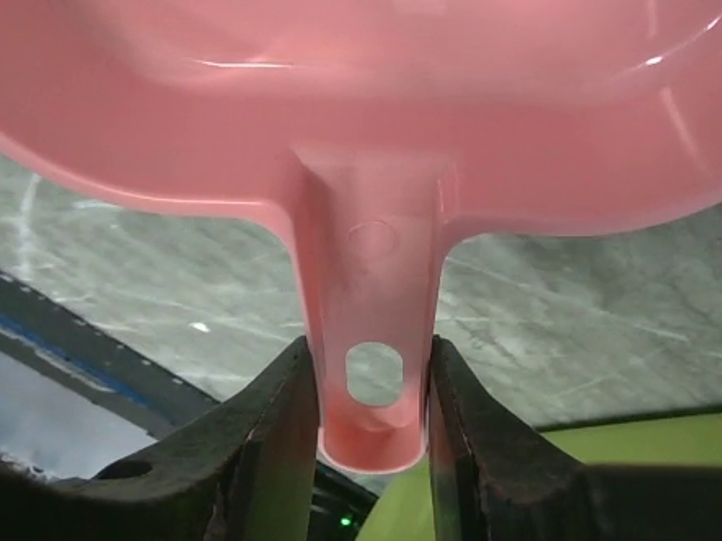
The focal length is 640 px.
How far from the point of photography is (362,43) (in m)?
0.121

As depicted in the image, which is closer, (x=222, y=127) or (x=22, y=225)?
(x=222, y=127)

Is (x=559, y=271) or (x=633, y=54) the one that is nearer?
(x=633, y=54)

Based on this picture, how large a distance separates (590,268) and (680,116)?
8.5cm

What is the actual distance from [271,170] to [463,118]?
37 mm

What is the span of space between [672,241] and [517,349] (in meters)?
0.080

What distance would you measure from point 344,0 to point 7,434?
2.186 feet

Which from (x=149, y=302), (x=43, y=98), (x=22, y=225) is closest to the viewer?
(x=43, y=98)

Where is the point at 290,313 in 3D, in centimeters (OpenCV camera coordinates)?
(-2.9, 1.8, 26.7)

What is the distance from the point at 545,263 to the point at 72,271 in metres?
0.220

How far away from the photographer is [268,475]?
0.279 feet

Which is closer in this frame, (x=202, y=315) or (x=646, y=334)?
(x=646, y=334)

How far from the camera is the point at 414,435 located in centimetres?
14.7

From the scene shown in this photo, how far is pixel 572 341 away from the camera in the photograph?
217 millimetres

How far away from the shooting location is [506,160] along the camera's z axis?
11.0 cm

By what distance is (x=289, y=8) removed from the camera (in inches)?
4.73

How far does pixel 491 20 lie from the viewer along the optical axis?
0.114 meters

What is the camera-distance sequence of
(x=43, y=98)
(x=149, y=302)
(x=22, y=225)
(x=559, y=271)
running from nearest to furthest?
(x=43, y=98), (x=559, y=271), (x=22, y=225), (x=149, y=302)

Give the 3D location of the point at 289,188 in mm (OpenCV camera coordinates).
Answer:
(-12, -14, 109)

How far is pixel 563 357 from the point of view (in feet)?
0.746

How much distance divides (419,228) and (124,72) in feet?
0.204

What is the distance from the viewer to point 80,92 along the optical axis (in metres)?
0.114

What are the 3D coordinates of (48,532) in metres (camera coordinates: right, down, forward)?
(-0.019, 0.016, 0.040)
